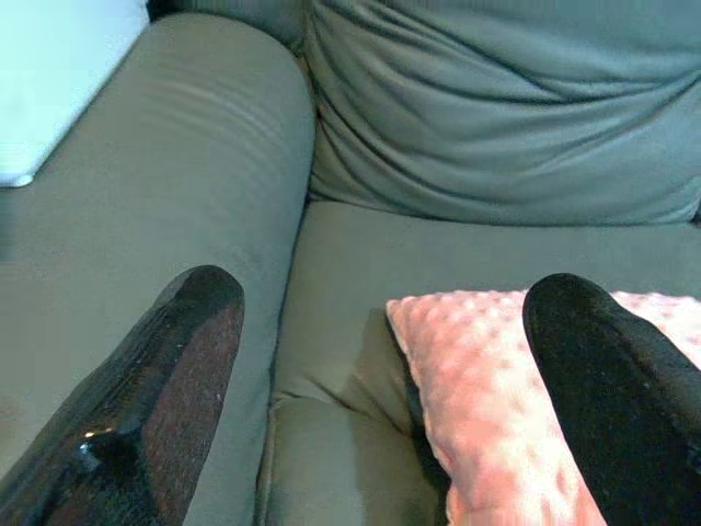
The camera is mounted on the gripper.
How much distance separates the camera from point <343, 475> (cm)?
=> 30.6
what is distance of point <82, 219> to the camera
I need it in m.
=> 0.260
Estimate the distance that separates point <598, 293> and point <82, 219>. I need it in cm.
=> 27.3
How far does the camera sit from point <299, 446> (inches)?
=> 12.5
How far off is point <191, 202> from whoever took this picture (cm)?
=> 31.1
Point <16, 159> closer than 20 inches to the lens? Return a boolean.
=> True
